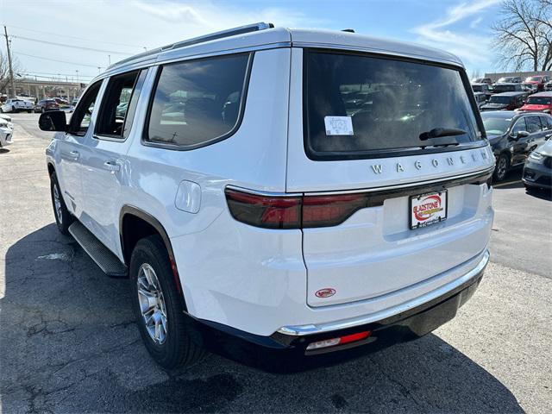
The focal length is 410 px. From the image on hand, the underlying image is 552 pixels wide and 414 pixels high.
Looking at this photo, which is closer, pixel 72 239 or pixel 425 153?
pixel 425 153

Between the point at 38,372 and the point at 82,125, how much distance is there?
8.33ft

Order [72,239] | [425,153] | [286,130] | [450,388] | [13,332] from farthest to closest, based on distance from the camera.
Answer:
1. [72,239]
2. [13,332]
3. [450,388]
4. [425,153]
5. [286,130]

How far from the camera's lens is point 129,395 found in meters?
2.49

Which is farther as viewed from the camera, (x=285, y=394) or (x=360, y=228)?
(x=285, y=394)

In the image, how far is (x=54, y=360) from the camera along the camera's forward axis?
282 cm

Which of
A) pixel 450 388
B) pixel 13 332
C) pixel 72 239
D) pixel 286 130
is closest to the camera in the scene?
pixel 286 130

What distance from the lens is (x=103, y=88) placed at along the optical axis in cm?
377

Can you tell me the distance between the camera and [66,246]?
200 inches

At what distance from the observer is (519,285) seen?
13.4 feet

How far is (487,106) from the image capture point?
23.3m

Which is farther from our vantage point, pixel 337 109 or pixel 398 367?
pixel 398 367

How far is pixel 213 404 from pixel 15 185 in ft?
27.3

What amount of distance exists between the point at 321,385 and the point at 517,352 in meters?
1.51

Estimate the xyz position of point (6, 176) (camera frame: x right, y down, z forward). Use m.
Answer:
(-6.38, -0.72, 9.68)

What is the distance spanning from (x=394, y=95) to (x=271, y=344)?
1.44 m

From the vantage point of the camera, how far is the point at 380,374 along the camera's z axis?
271 cm

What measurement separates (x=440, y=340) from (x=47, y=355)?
9.45 ft

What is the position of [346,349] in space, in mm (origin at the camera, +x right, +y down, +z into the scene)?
(343, 697, 1997)

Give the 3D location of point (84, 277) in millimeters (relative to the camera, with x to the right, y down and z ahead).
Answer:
(-1948, 717, 4172)

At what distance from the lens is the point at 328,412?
7.77 feet

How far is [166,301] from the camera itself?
7.88 feet

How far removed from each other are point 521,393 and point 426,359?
584mm
